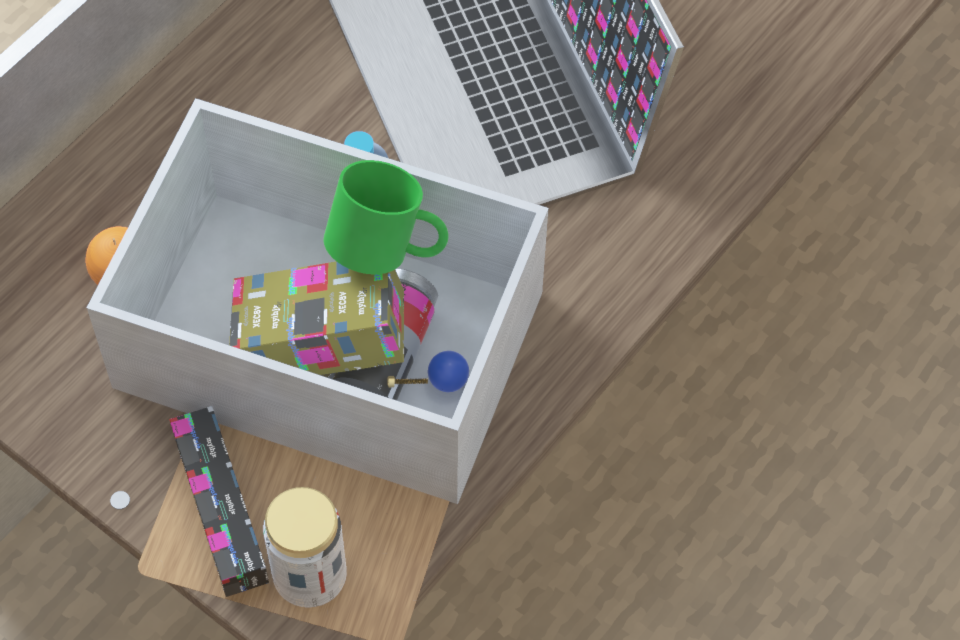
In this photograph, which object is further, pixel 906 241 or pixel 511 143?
pixel 906 241

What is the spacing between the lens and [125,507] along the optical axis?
208.3cm

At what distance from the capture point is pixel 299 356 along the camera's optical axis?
2.056 metres

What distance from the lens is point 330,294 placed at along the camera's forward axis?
206.1 centimetres

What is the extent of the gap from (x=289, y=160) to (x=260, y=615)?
466 mm

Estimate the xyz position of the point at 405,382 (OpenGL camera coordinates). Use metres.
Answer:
(-0.075, -0.063, -2.081)

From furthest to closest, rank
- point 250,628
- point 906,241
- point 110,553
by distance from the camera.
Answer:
point 906,241 > point 110,553 > point 250,628

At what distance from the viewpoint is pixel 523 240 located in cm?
211.1

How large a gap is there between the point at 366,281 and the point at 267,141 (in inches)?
7.40

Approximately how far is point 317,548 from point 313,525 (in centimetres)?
2.3

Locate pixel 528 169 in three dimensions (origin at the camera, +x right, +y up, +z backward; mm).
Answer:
(53, 164, -2269)

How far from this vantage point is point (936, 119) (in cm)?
313.7

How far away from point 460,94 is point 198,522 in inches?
22.62

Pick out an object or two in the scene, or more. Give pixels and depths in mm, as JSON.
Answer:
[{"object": "laptop", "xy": [516, 87], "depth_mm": 2321}, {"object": "coin", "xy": [120, 500], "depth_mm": 2085}]

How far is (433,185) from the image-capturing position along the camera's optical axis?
208.1 cm

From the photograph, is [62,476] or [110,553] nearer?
[62,476]

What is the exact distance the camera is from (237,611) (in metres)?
2.032

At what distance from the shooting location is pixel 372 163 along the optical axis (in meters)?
2.055
